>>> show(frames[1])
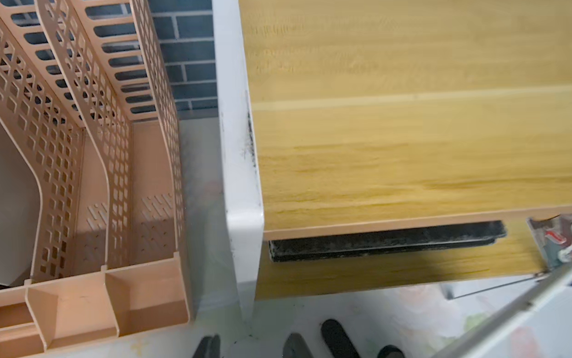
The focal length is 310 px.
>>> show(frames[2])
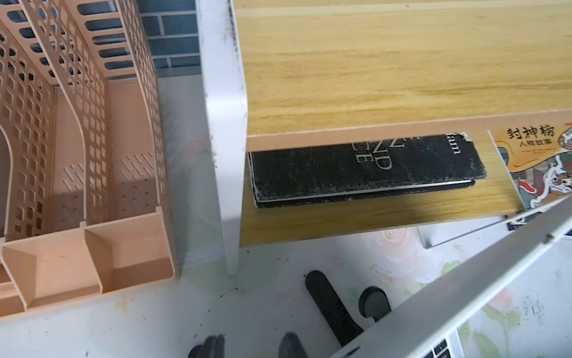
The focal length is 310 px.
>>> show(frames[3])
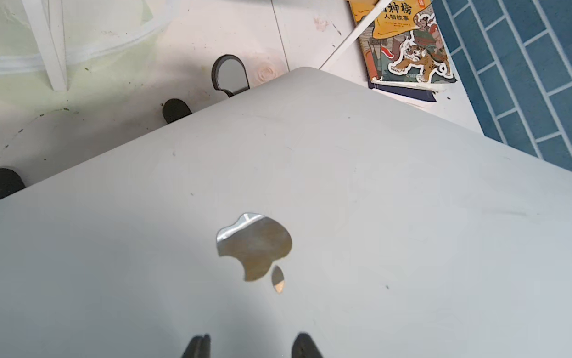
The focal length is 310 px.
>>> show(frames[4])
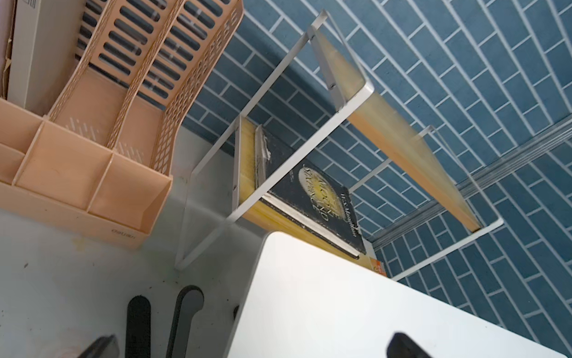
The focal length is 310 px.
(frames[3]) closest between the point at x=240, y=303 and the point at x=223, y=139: The point at x=240, y=303.
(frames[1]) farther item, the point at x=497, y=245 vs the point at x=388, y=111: The point at x=497, y=245.
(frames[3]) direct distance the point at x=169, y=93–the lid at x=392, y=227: 27.3 centimetres.
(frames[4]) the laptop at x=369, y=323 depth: 18.9 centimetres.
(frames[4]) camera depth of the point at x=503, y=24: 64.5 centimetres.
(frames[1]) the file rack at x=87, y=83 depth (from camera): 33.2 centimetres.
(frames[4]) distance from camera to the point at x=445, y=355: 22.1 centimetres.
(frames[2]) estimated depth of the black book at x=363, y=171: 29.0 centimetres.
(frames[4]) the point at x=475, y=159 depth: 89.4 centimetres.
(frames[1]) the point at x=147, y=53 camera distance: 31.2 centimetres.
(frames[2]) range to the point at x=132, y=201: 41.2 centimetres.
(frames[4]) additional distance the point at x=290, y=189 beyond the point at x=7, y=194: 13.9 centimetres.
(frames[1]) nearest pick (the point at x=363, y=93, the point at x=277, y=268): The point at x=363, y=93.
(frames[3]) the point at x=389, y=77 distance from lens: 50.6 centimetres.
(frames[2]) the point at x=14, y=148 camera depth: 32.3 centimetres.
